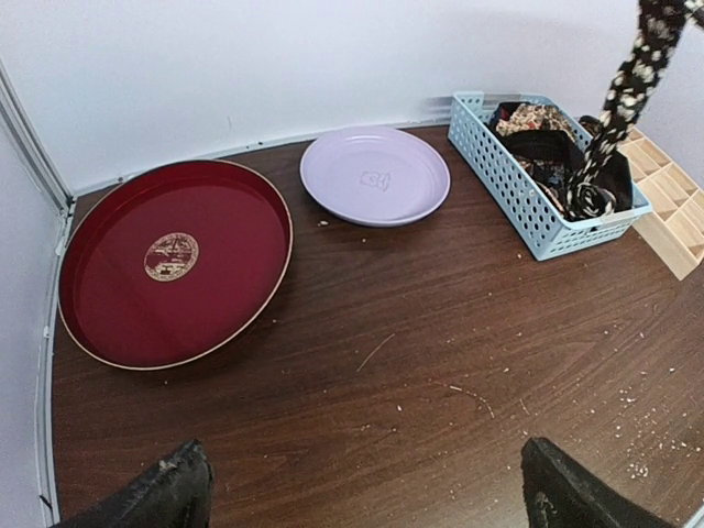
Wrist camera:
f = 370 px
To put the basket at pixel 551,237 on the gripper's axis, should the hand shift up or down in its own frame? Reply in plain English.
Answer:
You'd move down.
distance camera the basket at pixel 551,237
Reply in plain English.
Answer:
Close to 39.9 centimetres.
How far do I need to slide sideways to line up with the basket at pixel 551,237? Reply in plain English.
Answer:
It comes to 21.8 centimetres to the right.
